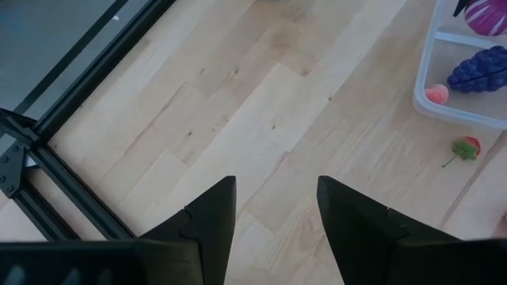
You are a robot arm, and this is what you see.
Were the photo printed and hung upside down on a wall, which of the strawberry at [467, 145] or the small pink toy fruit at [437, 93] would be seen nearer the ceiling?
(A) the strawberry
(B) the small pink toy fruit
(A)
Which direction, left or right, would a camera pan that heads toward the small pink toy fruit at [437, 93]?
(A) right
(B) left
(A)
